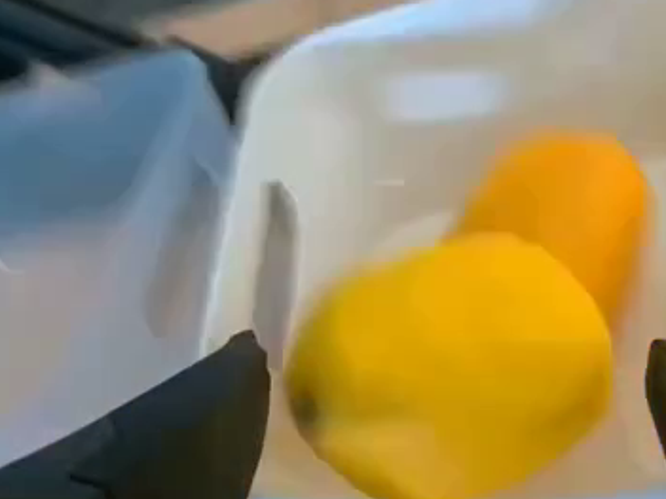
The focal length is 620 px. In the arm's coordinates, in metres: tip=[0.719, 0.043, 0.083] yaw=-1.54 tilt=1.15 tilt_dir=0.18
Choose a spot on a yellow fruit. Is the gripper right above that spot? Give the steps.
Yellow fruit: pixel (448, 370)
Where the gripper would land: (490, 410)
Gap right in the image ≈ -0.007 m
Gap up in the image ≈ 0.007 m
Image right, in the arm's axes = (cos(yaw), sin(yaw)) = (cos(-1.54), sin(-1.54)) = (0.031, -1.000)
Image up, in the arm's axes = (-sin(yaw), cos(yaw)) = (1.000, 0.031)
Move = gap right × image right + gap up × image up = -0.007 × (0.031, -1.000) + 0.007 × (1.000, 0.031) = (0.007, 0.007) m
New position = tip + move = (0.719, 0.043) + (0.007, 0.007) = (0.726, 0.050) m
Distance to move = √(0.007² + 0.007²) = 0.010 m
Lined up (within 0.02 m)? 0.010 < 0.02, so yes
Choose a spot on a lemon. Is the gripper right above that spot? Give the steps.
Lemon: pixel (562, 194)
Where the gripper would land: (490, 410)
Gap right in the image ≈ 0.024 m
Gap up in the image ≈ 0.061 m
Image right, in the arm's axes = (cos(yaw), sin(yaw)) = (cos(-1.54), sin(-1.54)) = (0.031, -1.000)
Image up, in the arm's axes = (-sin(yaw), cos(yaw)) = (1.000, 0.031)
Move = gap right × image right + gap up × image up = 0.024 × (0.031, -1.000) + 0.061 × (1.000, 0.031) = (0.062, -0.022) m
New position = tip + move = (0.719, 0.043) + (0.062, -0.022) = (0.781, 0.021) m
Distance to move = √(0.062² + (-0.022)²) = 0.066 m
Lined up (within 0.02 m)? 0.066 ≥ 0.02, so no
